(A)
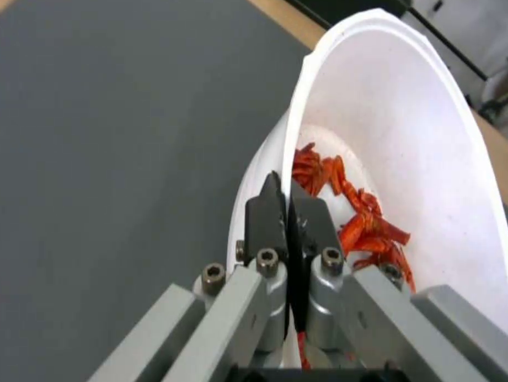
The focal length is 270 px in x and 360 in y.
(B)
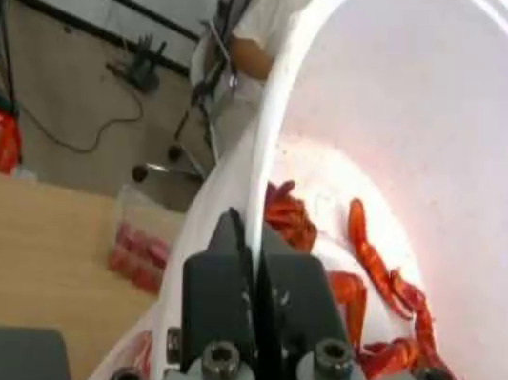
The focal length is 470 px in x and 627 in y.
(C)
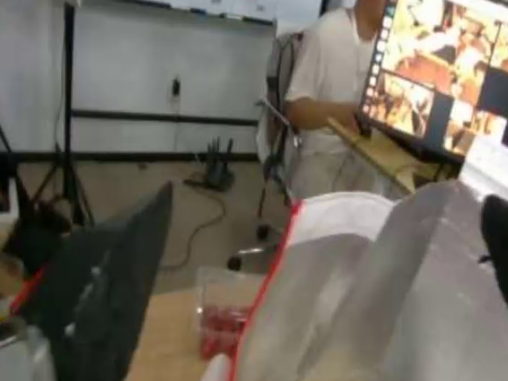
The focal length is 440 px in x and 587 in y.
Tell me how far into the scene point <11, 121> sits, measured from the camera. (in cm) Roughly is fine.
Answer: around 264 centimetres
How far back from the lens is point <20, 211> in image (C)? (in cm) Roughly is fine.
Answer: around 207 centimetres
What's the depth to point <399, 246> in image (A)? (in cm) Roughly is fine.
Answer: around 25 centimetres
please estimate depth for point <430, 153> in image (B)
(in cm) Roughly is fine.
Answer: around 26 centimetres
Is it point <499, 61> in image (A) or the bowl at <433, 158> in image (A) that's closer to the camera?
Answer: the bowl at <433, 158> in image (A)
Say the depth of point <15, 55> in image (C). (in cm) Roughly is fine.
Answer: around 254 centimetres
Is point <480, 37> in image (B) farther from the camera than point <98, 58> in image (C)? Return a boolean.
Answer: false
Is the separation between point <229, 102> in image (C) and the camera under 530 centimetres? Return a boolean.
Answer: true
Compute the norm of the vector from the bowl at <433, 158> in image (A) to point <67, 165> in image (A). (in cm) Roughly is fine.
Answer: around 30 centimetres
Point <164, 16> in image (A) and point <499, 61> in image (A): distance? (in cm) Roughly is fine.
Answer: around 347 centimetres
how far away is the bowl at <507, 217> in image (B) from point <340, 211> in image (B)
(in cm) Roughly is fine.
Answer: around 8 centimetres
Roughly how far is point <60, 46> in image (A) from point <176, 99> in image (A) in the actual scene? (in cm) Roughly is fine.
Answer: around 10 centimetres
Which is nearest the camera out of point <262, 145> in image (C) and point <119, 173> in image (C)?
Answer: point <262, 145> in image (C)
